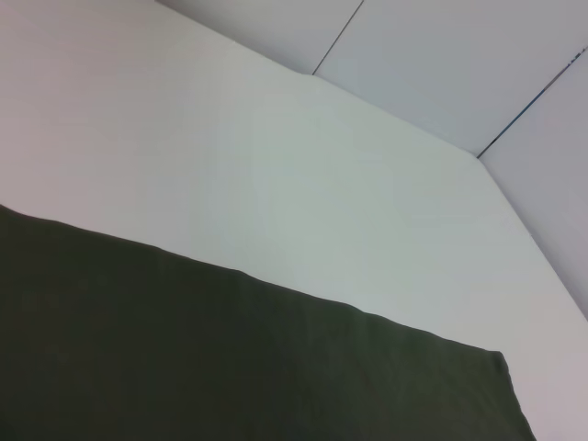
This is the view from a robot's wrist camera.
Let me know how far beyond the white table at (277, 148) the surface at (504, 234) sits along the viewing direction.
21.3 centimetres

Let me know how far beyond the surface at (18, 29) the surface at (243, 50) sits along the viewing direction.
25.1 centimetres

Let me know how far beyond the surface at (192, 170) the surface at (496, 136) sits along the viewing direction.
49.4 centimetres

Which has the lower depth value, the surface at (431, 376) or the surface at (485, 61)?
the surface at (431, 376)

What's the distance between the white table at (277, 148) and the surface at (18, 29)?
27.5 centimetres

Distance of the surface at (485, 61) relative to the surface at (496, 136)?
16.9 centimetres

